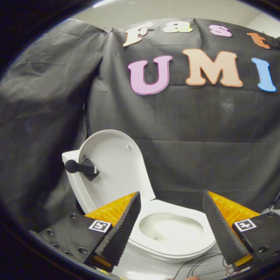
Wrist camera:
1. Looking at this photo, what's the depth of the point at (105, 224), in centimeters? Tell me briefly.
Estimated at 7.6 centimetres.
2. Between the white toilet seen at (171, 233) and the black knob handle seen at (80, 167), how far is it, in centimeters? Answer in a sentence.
That's roughly 43.7 centimetres.
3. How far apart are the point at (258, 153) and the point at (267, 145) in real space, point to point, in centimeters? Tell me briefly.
Roughly 9.6 centimetres in a straight line.
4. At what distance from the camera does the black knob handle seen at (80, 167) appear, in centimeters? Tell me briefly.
Around 36.8 centimetres.
